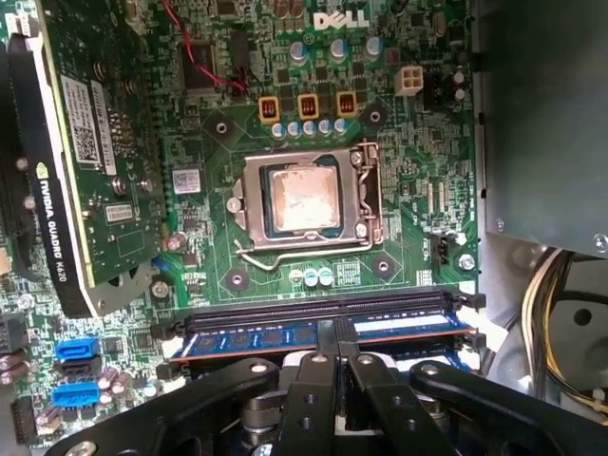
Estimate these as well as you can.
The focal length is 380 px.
To get the green motherboard at column 400, row 143 out of the picture by the shortest sideways route, do I slide it right or left? right
For the slowest grab of the green motherboard at column 400, row 143, should the gripper parked at the right or left edge of the picture be used? left
Setting something down next to the graphics card at column 85, row 161 but not between the CPU socket and the graphics card at column 85, row 161, which side of the graphics card at column 85, row 161 should it go, right or left? left
Moving straight at a fixed speed, which of the graphics card at column 85, row 161 or the CPU socket would take the camera fewer seconds to touch? the graphics card
Which way, left or right in the camera's view, would the CPU socket move if kicked on the side turned away from the graphics card at column 85, row 161? left
